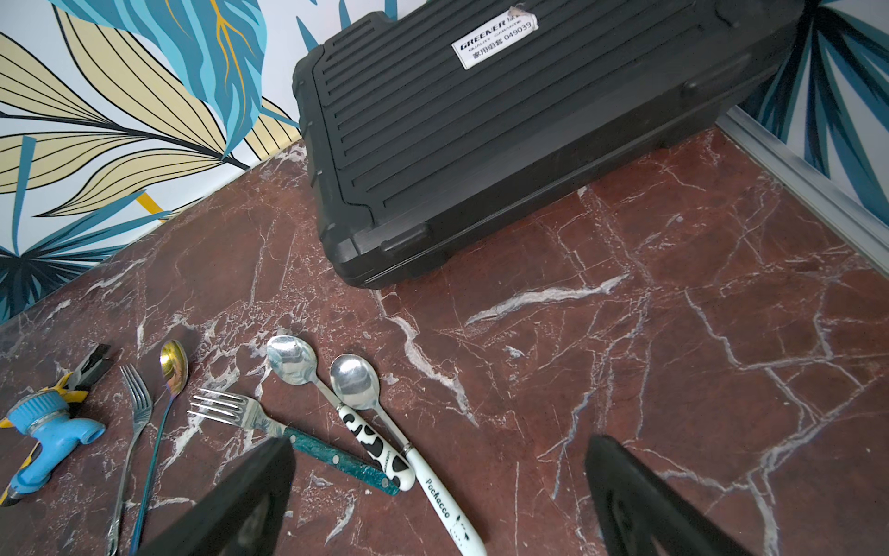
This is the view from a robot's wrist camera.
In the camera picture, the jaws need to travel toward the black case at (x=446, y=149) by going up.
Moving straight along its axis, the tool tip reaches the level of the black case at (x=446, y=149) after 19.2 cm.
